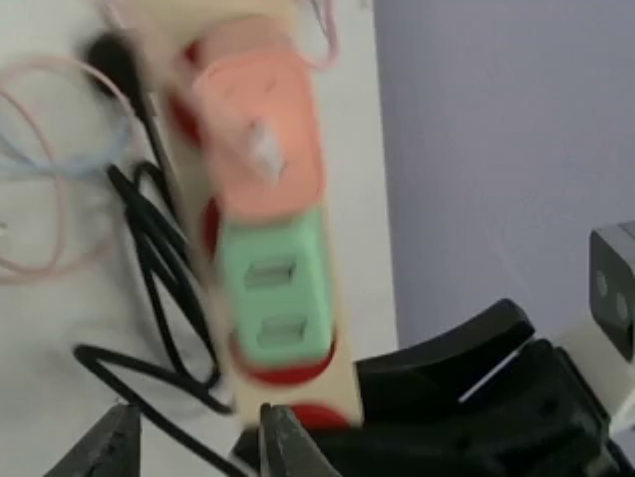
| pixel <37, 133> camera depth | 41 centimetres. |
| pixel <517, 339> camera depth | 32 centimetres. |
| pixel <597, 69> camera depth | 68 centimetres. |
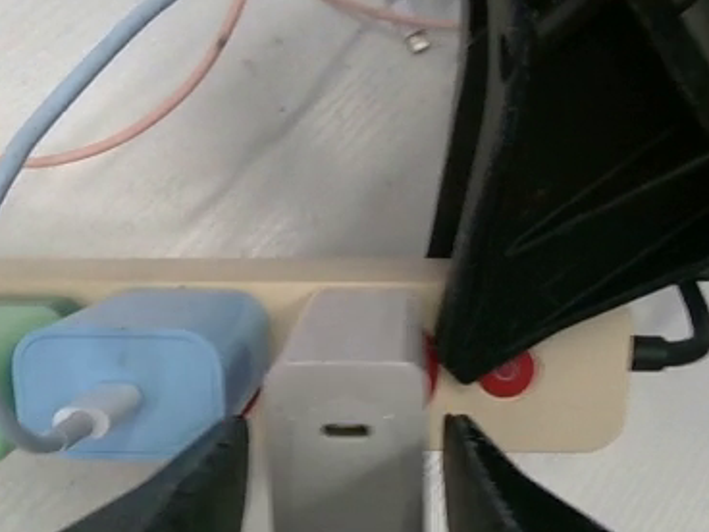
| pixel <68, 357> camera depth | 15 centimetres. |
| pixel <669, 477> camera depth | 29 centimetres. |
| pixel <638, 315> camera depth | 30 centimetres. |
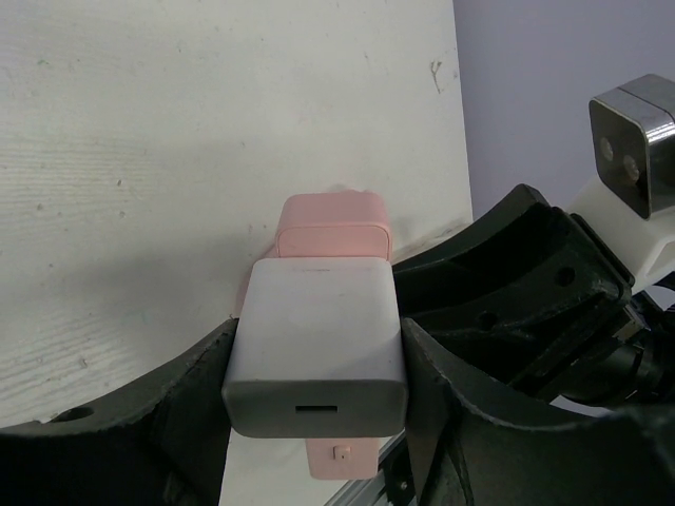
| pixel <499, 96> camera depth | 67 centimetres. |
| pixel <195, 248> camera depth | 29 centimetres. |
| pixel <392, 343> camera depth | 12 centimetres. |
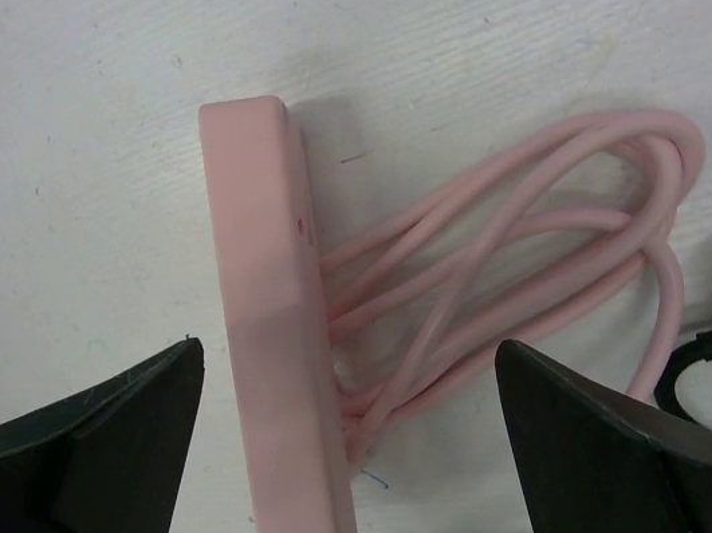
| pixel <644, 170> camera depth | 18 centimetres. |
| pixel <313, 257> camera depth | 19 centimetres. |
| pixel <331, 46> camera depth | 20 centimetres. |
